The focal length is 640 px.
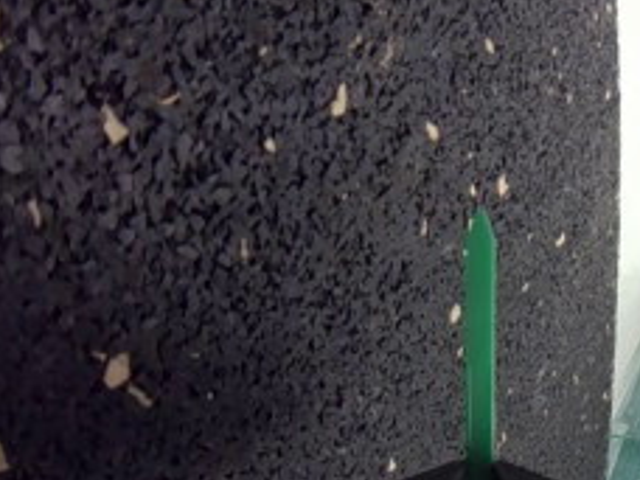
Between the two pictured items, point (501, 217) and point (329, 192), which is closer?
point (329, 192)

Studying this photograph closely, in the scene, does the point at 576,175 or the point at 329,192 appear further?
the point at 576,175

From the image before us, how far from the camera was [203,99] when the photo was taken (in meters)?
0.089

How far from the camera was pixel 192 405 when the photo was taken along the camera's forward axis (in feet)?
0.320

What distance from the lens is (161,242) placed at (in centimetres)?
8.8

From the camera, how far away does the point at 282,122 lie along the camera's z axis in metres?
0.101

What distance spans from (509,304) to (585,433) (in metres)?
0.146

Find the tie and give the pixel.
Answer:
(478, 341)

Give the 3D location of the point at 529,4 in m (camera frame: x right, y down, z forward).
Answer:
(0.051, -0.063, 0.152)

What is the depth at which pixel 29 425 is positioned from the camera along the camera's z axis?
7.6 cm

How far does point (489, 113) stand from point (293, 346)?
0.252 feet

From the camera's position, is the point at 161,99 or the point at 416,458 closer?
the point at 161,99

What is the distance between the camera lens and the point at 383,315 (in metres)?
0.133

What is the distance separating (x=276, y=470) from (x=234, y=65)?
0.237 feet

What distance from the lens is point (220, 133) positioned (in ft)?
0.303

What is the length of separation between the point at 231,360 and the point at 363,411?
0.043 metres

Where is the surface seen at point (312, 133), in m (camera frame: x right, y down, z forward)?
(-0.002, -0.018, 0.107)

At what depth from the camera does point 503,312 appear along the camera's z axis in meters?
0.179
